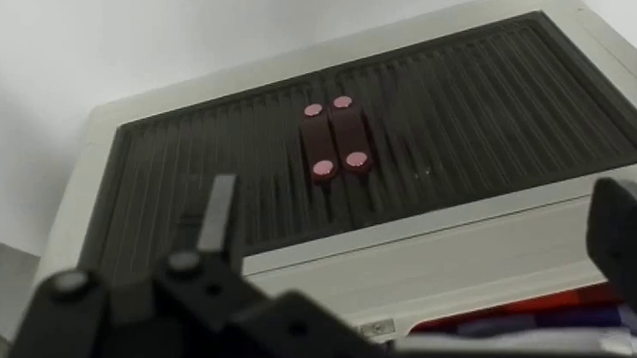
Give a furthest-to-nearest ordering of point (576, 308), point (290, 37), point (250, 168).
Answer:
point (290, 37) > point (250, 168) > point (576, 308)

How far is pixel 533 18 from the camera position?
20.44 inches

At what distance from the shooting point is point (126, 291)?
0.115 m

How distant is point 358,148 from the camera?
1.454ft

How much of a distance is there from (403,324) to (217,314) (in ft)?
0.845

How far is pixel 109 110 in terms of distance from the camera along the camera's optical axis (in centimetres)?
59.2

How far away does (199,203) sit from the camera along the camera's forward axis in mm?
442

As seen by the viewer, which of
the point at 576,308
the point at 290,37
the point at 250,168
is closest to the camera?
the point at 576,308

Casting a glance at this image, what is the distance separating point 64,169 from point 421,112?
0.388 meters

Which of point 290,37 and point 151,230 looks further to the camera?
point 290,37

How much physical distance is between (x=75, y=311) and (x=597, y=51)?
1.490 feet

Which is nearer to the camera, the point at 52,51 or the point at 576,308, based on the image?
the point at 576,308

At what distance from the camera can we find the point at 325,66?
0.547 meters

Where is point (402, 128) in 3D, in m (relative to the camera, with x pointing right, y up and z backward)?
(0.061, 0.037, -0.459)

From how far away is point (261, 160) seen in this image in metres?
0.476

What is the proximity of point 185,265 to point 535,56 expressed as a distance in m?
0.430

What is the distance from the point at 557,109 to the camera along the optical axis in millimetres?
429

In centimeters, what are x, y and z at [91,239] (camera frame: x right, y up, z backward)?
(-16.4, -4.4, -45.5)

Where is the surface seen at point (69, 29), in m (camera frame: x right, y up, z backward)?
(-0.224, 0.134, -0.551)

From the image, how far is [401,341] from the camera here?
1.154 feet

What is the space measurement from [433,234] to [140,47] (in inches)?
13.30

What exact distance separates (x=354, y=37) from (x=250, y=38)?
0.314 ft

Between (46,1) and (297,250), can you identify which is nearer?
(297,250)
